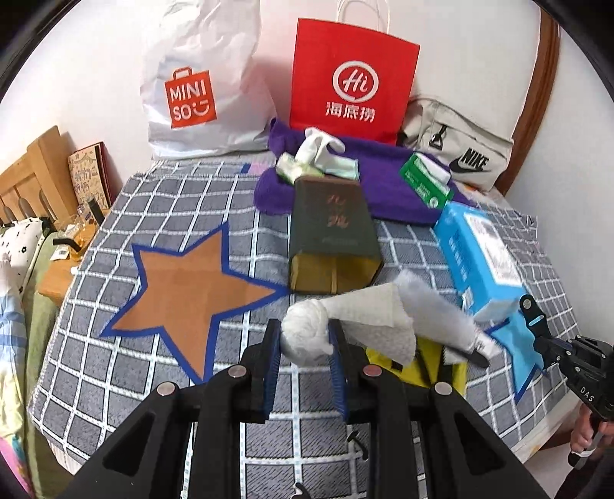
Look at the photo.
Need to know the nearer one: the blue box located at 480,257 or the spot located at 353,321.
spot located at 353,321
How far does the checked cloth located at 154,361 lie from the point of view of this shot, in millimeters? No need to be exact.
168
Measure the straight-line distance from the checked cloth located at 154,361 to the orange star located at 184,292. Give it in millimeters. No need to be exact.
77
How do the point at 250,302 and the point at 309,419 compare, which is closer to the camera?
point at 309,419
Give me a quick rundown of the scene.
A table with a dark checked cloth holds several bags along the back wall, some boxes, a purple cloth and star-shaped pieces. Black gripper jaws reach in from the bottom with crumpled white material between them. Another gripper comes in from the right, with a person's hand near it.
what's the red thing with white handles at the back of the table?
It's a red paper shopping bag with a white circular HI logo and Chinese characters on it.
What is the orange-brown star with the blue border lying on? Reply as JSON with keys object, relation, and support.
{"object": "orange-brown star with blue border", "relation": "on", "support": "checked tablecloth"}
